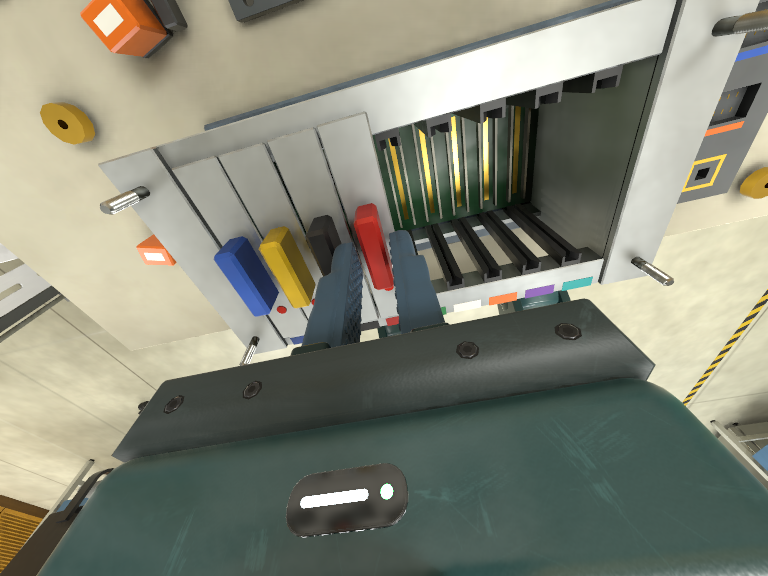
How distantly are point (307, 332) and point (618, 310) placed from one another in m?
1.90

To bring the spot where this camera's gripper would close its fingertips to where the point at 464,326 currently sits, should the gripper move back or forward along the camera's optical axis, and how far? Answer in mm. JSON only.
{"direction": "back", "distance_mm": 87}

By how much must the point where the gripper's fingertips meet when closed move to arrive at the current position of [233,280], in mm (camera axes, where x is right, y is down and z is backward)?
(-79, 15, -1)

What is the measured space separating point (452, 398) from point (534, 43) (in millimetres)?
151

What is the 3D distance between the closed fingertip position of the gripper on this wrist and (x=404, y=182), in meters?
0.13

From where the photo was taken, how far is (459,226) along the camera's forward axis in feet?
0.82

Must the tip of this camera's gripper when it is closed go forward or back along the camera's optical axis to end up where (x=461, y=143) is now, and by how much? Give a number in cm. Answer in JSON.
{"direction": "forward", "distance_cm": 8.2}

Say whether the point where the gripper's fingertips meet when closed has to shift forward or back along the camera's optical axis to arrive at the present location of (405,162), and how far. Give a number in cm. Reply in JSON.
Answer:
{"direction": "forward", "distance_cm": 8.9}

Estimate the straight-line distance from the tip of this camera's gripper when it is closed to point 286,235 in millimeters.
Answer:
50

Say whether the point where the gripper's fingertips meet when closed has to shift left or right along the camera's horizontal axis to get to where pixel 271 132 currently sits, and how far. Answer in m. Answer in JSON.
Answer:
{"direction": "left", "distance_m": 0.050}

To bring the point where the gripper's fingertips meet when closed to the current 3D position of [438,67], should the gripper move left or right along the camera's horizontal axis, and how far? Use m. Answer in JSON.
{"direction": "right", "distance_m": 0.029}

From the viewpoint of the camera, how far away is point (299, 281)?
15.7cm

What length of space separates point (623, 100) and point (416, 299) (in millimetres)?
163

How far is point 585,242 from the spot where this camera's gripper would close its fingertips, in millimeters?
161

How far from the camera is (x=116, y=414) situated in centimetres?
189.0

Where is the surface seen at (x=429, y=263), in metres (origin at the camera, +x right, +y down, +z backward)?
(0.053, -0.028, -0.318)

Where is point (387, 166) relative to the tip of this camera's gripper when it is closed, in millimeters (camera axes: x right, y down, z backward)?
(8, -85, -85)

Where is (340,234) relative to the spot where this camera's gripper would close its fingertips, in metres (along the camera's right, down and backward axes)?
(-0.021, -0.012, -0.012)

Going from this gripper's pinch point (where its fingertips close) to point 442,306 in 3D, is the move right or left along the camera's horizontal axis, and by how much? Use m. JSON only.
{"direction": "right", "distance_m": 0.048}

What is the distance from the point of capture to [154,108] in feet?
0.72
